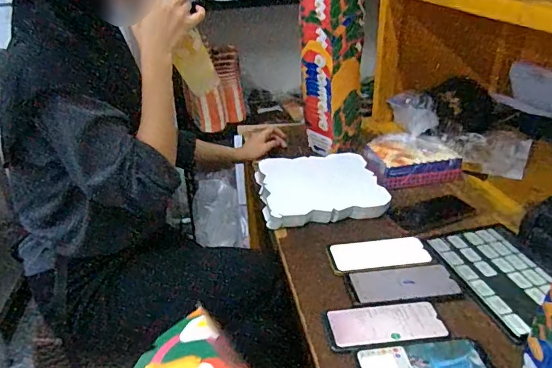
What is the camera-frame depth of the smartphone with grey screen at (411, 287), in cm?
74.2
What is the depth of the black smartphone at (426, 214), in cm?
92.8
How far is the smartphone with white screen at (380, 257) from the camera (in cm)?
81.0
